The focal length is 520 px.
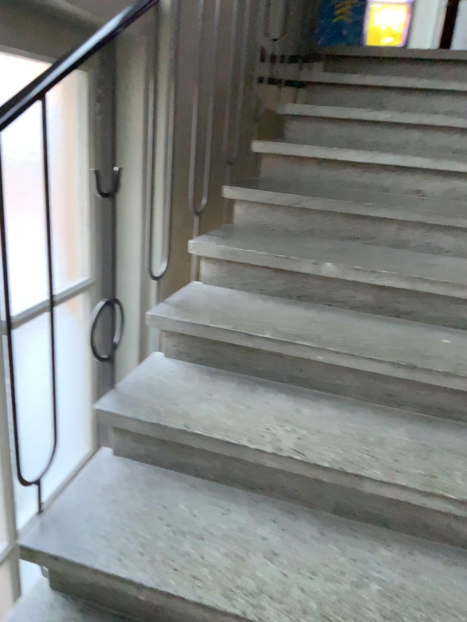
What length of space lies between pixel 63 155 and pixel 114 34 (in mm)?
543

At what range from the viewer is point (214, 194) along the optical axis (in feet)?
9.93

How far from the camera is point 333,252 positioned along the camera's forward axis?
1.78 metres

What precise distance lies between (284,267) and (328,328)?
0.29 m

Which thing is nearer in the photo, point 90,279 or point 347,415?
point 347,415

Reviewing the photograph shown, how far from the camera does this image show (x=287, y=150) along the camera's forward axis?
7.50 feet

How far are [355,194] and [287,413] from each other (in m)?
1.08

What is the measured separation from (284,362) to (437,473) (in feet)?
1.68

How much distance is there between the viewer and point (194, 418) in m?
1.36

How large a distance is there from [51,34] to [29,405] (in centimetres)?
121

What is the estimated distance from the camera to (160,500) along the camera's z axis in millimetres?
1292

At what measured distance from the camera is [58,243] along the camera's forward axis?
2.12 m

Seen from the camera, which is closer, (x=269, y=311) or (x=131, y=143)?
(x=269, y=311)

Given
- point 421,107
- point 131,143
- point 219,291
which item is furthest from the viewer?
point 421,107

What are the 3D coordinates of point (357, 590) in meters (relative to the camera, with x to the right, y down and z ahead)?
(0.26, 0.60, 1.08)

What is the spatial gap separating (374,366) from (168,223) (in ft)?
4.39

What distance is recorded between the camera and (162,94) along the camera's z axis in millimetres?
2188

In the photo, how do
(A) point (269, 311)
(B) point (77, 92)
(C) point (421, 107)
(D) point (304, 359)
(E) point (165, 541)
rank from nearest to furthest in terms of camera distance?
(E) point (165, 541) < (D) point (304, 359) < (A) point (269, 311) < (B) point (77, 92) < (C) point (421, 107)

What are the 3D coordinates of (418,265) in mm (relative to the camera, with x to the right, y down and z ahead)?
(623, -132, 1731)

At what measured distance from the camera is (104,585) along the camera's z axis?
44.1 inches

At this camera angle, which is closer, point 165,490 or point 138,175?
point 165,490

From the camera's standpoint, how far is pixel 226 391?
4.91ft

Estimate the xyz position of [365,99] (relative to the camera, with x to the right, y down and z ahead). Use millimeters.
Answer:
(657, -1017, 2564)
